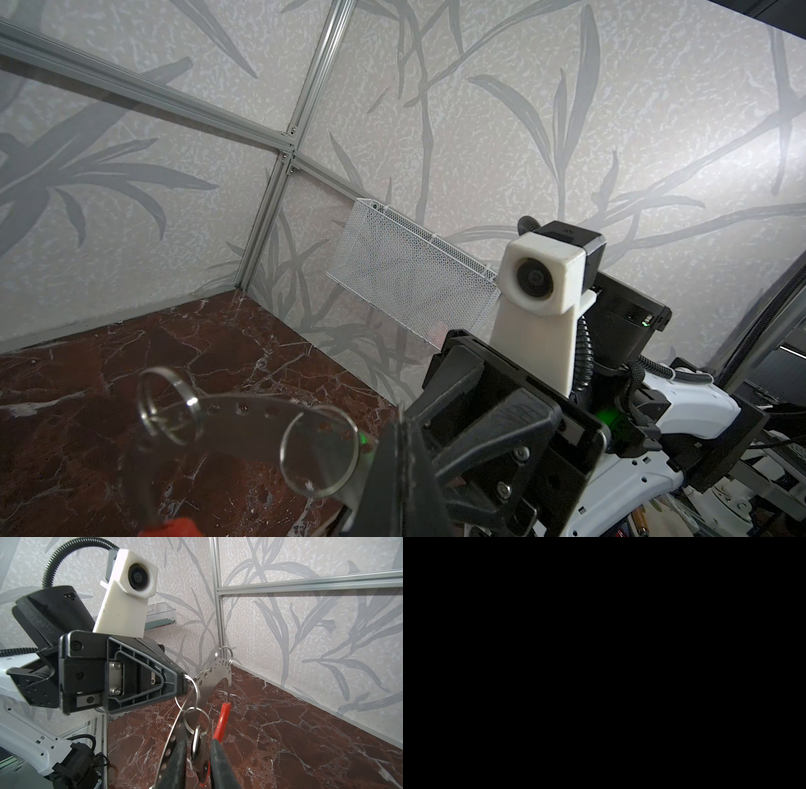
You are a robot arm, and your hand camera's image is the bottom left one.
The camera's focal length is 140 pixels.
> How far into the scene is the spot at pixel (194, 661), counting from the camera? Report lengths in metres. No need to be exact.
0.87 metres or so.
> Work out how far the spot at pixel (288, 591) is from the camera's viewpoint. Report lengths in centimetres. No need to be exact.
The camera is 47 centimetres from the spot at pixel (288, 591).
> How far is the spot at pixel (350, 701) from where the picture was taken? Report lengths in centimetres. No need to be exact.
About 46 centimetres from the camera.
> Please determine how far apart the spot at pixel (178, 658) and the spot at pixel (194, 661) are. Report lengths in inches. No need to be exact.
It's about 4 inches.
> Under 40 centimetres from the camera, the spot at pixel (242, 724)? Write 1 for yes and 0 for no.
0
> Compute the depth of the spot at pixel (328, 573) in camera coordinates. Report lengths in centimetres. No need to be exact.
Looks like 40 centimetres.
